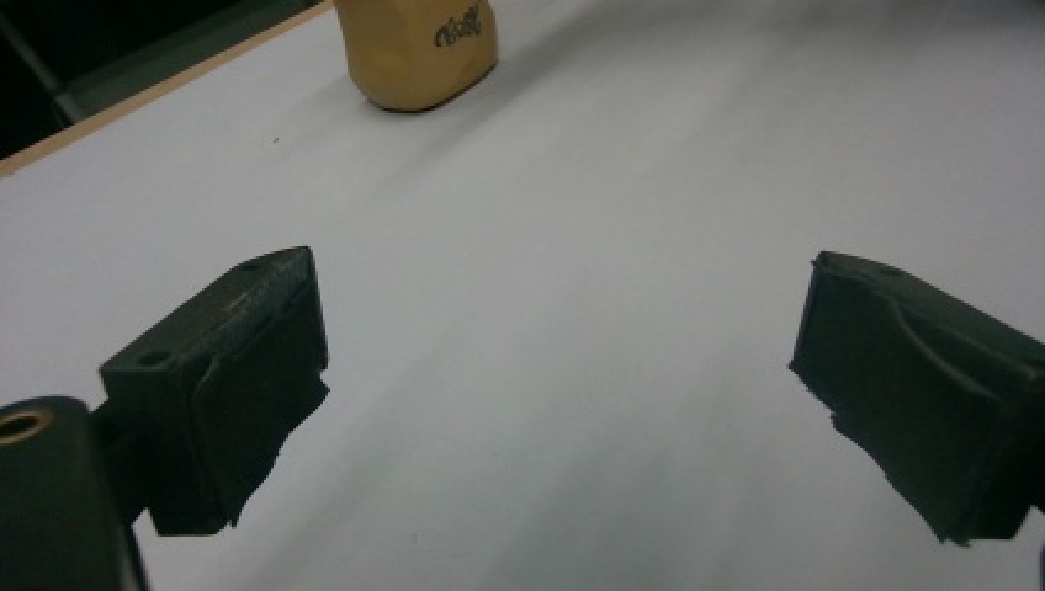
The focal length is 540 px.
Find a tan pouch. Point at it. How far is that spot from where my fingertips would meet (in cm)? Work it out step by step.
Where the fingertips would meet: pixel (546, 272), depth ~ 10.8 cm
Tan pouch: pixel (420, 43), depth ~ 25.8 cm
Forward = object depth - fingertip depth = 25.8 - 10.8 = 15.0 cm
Right of the fingertips ~ -5.4 cm
Down from the fingertips ~ -11.8 cm
Distance = sqrt(forward**2 + right**2 + down**2) = sqrt(15.0**2 + (-5.4)**2 + (-11.8)**2) = 19.8 cm
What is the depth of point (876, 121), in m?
0.219
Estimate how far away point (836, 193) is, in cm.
19.3
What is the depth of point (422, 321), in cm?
18.2
